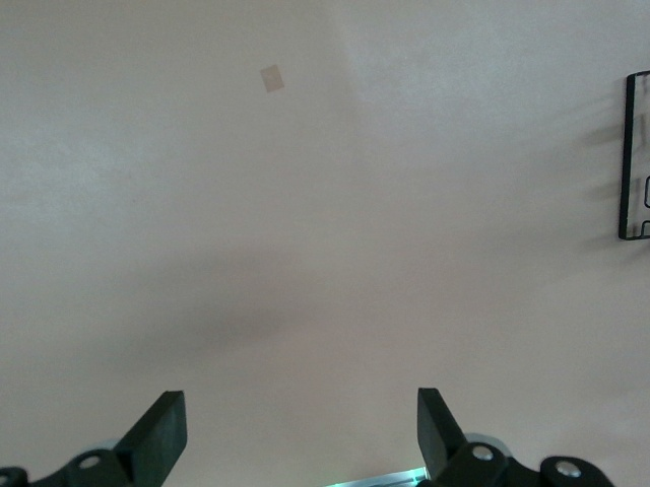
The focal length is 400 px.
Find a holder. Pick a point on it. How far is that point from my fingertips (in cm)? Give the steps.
Where the fingertips would meet: at (303, 396), depth ≈ 16.4 cm
Holder: at (632, 152), depth ≈ 53.9 cm
Ahead = object depth − fingertip depth = 53.9 − 16.4 = 37.5 cm
Right of the fingertips ≈ 43.0 cm
Down from the fingertips ≈ -19.4 cm
Distance = √(ahead² + right² + down²) = √(37.5² + 43.0² + (-19.4)²) = 60.3 cm
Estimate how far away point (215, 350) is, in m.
0.596
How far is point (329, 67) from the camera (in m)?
0.509
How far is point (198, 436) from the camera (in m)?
0.629
